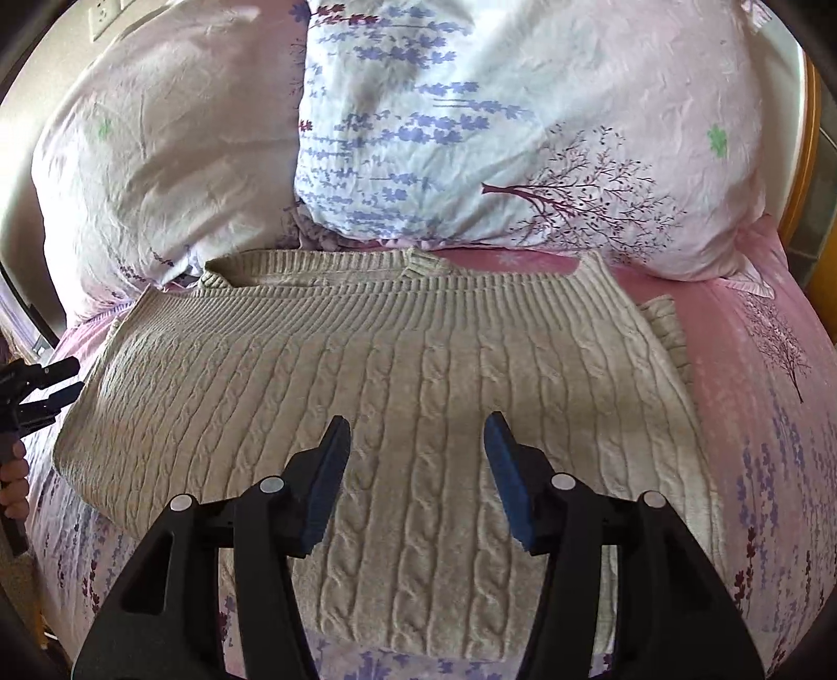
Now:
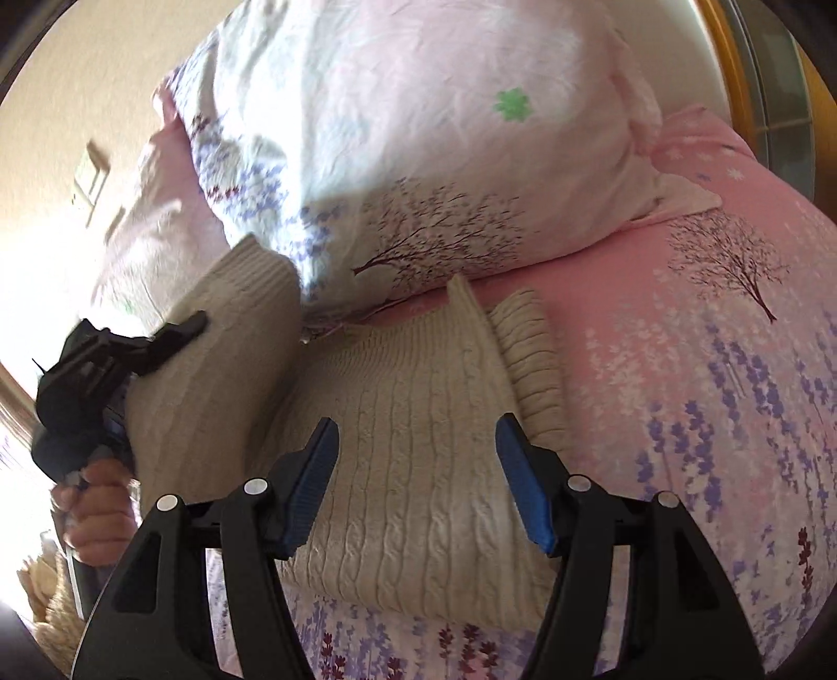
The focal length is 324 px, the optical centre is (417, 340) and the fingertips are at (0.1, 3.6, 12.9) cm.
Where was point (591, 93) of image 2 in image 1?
[752, 171]
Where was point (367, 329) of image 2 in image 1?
[445, 263]
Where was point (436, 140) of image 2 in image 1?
[658, 120]
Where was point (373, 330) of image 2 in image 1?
[458, 268]
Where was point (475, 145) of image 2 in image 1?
[683, 148]
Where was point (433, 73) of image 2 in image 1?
[680, 70]
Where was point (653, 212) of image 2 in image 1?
[730, 278]
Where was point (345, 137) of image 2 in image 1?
[573, 50]
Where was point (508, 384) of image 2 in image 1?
[683, 388]
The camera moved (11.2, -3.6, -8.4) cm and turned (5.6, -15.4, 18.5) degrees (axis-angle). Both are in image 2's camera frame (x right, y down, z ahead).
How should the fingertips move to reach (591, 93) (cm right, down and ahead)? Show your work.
Same point in image 1: (752, 171)
Lens distortion: too large to triangulate
Depth by eye ≈ 14.9 cm
Right of the camera ≈ 12.0 cm
Down from the camera ≈ -17.1 cm
From the fingertips = (right, down, depth) - fingertips = (12.0, -17.1, 14.9) - (0.1, 3.6, 12.9) = (11.9, -20.7, 2.0) cm
Between the fingers? no
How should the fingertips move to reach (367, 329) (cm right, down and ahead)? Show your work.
Same point in image 1: (445, 263)
Lens distortion: small
With the camera's turn undone = (445, 263) rotated by (-5.6, 15.4, -18.5) degrees = (512, 273)
Parallax in x = 512 - 367 = 145 px
Pixels from centre = 512 - 417 = 95 px
Depth = (focal length × move right - pixels from centre × move ahead) / parallax = (324 × 11.2 - 95 × (-8.4)) / 145 = (3628.8 - (-798)) / 145 = 4426.8 / 145 = 30.5 cm
Right of the camera = (x - centre x) × depth / focal length = (367 - 417) × 30.5 / 324 = -4.7 cm
Down from the camera = (y - centre y) × depth / focal length = (329 - 340) × 30.5 / 324 = -1.0 cm
From the fingertips = (right, down, depth) - fingertips = (-4.7, -1.0, 30.5) - (0.1, 3.6, 12.9) = (-4.8, -4.6, 17.6) cm
Between the fingers? no
